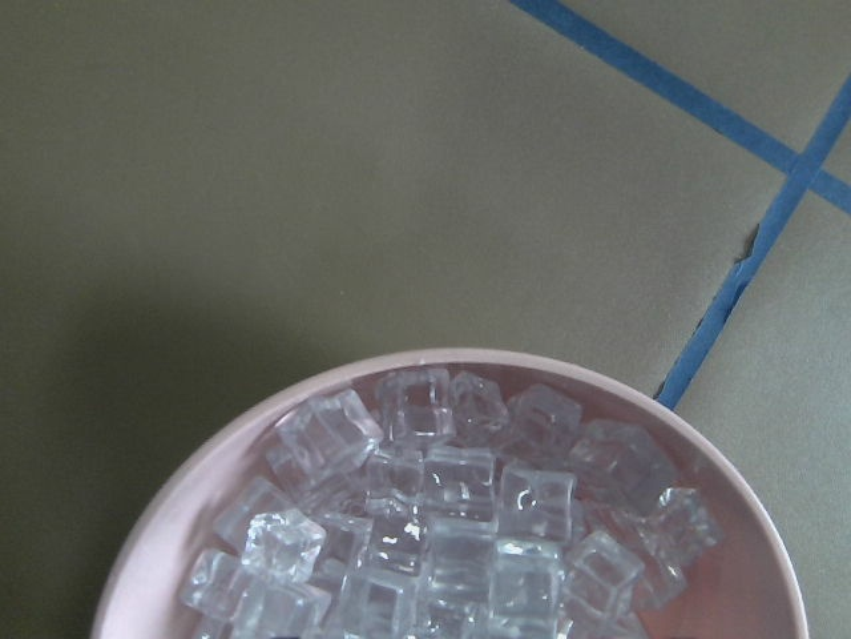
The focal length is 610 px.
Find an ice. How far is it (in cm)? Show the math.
Pixel: (618, 462)
Endpoints: (572, 449), (675, 480)
Apparent size = √((675 − 572)² + (480 − 449)²) = 108 px
True size ≈ 3.3 cm
Distance = focal length × true size / apparent size = 610 × 3.3 / 108 = 18.6 cm
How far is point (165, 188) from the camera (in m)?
0.25
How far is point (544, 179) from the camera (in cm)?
25.5
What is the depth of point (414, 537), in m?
0.21
